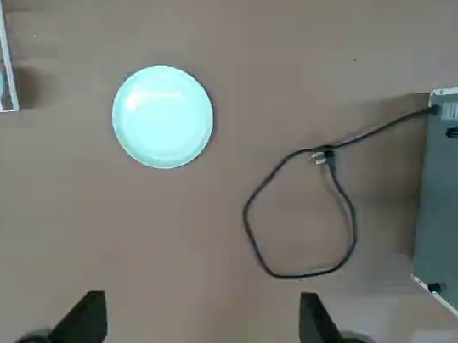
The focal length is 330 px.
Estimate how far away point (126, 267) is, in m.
0.668
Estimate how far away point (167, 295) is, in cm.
68.2
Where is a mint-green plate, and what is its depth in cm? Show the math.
Position in the image: (161, 113)
Opposite edges: (162, 66), (162, 167)
Apparent size = 167 - 66 = 101 px
Actual size ≈ 17.7 cm
Depth = focal length × actual size / apparent size = 330 × 17.7 / 101 = 57.8 cm
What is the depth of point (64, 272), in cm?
67.3
